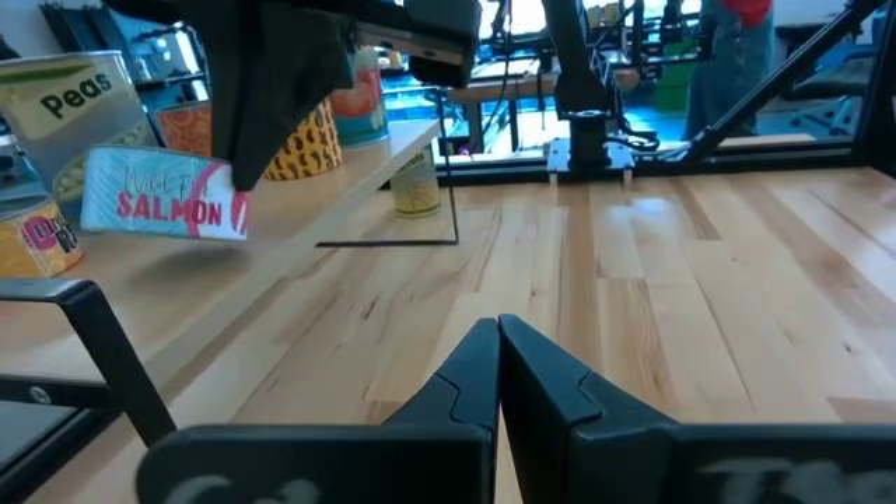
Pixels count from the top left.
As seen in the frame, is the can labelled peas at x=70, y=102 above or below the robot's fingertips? above
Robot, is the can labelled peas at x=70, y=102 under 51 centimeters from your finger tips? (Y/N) Y
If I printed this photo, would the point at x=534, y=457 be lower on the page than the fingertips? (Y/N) Y
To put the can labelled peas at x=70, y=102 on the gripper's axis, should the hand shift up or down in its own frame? up
